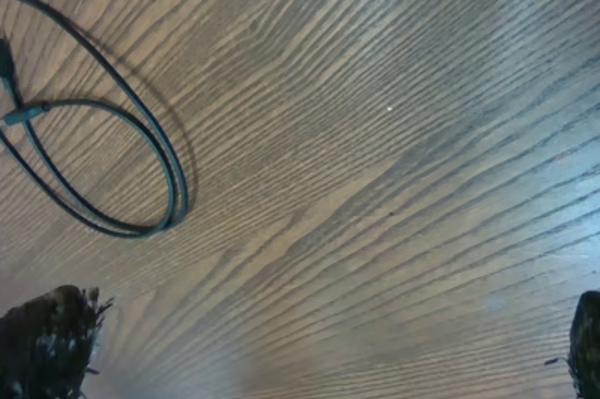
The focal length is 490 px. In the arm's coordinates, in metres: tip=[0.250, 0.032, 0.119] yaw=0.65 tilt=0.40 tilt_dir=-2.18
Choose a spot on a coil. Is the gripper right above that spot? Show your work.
Coil: at (173, 180)
Going straight down, the gripper lands at: (460, 67)
Gap right in the image ≈ -0.167 m
Gap up in the image ≈ -0.106 m
Image right, in the arm's axes = (cos(yaw), sin(yaw)) = (cos(0.65), sin(0.65)) = (0.796, 0.605)
Image up, in the arm's axes = (-sin(yaw), cos(yaw)) = (-0.605, 0.796)
Move = gap right · image right + gap up · image up = -0.167 · (0.796, 0.605) + (-0.106) · (-0.605, 0.796) = (-0.069, -0.185) m
Goal = tip + move = (0.250, 0.032) + (-0.069, -0.185) = (0.181, -0.153) m
Length of the move = √((-0.069)² + (-0.185)²) = 0.197 m
Lined up (within 0.02 m)? 0.197 ≥ 0.02, so no
